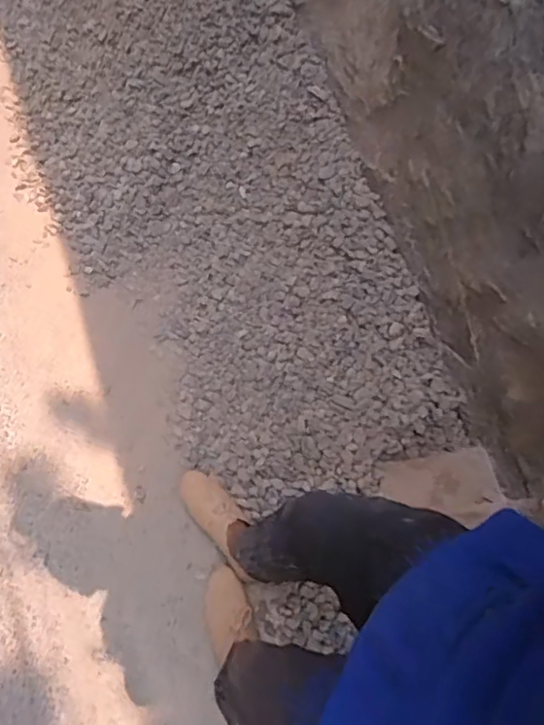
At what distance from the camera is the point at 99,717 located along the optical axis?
1.254m

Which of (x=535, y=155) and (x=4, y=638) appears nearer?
(x=535, y=155)

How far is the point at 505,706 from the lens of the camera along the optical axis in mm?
369

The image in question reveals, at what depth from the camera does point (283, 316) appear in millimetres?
1481

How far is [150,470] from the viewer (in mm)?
1444

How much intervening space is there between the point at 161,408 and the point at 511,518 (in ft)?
3.340

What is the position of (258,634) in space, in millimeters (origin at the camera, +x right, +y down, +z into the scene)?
(-39, 574, 1323)

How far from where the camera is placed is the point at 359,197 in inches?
56.35

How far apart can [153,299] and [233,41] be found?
2.494ft

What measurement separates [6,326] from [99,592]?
0.722 meters

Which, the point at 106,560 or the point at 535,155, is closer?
the point at 535,155

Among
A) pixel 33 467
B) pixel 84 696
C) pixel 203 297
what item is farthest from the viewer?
pixel 203 297

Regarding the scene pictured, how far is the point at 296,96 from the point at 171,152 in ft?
1.261

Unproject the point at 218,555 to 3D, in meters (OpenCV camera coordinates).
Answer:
(-0.134, 0.436, 1.391)

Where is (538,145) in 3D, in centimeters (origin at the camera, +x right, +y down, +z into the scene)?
(38.9, -32.8, 90.9)

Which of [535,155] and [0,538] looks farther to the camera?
[0,538]

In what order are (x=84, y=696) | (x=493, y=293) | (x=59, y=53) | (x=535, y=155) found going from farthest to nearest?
(x=59, y=53) > (x=84, y=696) > (x=493, y=293) > (x=535, y=155)

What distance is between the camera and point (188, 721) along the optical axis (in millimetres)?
1274

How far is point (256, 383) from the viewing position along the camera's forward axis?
1.485 meters

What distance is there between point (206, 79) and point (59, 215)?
1.905 ft

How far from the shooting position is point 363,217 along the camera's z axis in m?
1.424

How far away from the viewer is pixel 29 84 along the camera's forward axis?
1.816m

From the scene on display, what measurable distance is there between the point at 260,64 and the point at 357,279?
2.216 ft
